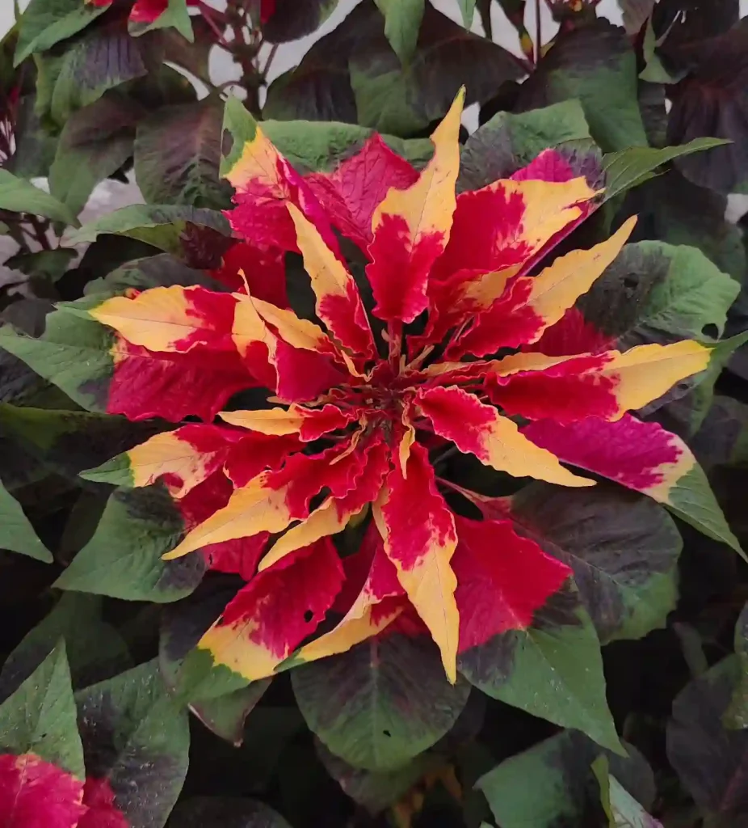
Question: Figure out whether the rosette of colorful leaves located at column 388, row 399 or pixel column 104, row 642 is nearer the camera. Reply in plain English.
Answer: The rosette of colorful leaves located at column 388, row 399, it seems.

Question: Figure out whether the red and yellow leaf located at column 422, row 549 or pixel column 306, row 4 is nearer the camera. Reply in plain English.
Answer: The red and yellow leaf located at column 422, row 549, it seems.

Question: Not the pixel distance, the real one: how far is the green and purple leaf located at column 379, row 700 from the red and yellow leaf located at column 422, row 549? Tell me briefly.
Answer: Approximately 10cm.

Question: camera to the green and purple leaf located at column 379, row 700 distance pls
Answer in a sentence.
Answer: Its depth is about 58cm.

Question: How far from the camera would you say pixel column 207, row 437 is? Answer in a sentence.
Answer: It's about 55cm away.

Question: What's the as-the-crow-flies distance from the rosette of colorful leaves located at column 388, row 399 to pixel column 207, row 437? Answer in a sentence.
Answer: They're about 9cm apart.

Question: More than 30cm between the camera and pixel column 337, row 321? (Y/N)
Answer: Y

